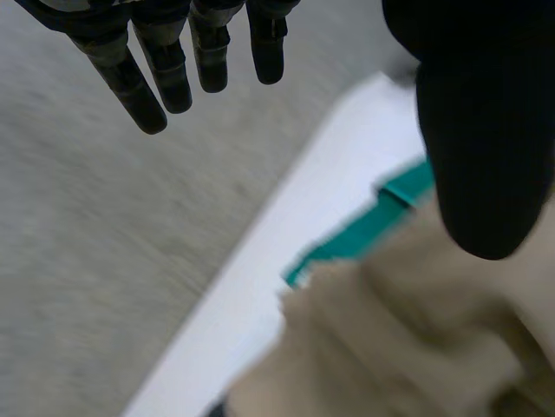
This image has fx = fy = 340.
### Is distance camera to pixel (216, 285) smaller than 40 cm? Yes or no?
no

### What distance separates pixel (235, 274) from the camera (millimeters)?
608 mm

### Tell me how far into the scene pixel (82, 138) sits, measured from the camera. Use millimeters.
554 mm

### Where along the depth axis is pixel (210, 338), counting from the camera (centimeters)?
51.1 cm

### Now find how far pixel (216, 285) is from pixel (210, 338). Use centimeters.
13.7 cm

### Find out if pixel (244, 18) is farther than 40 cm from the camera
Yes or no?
yes

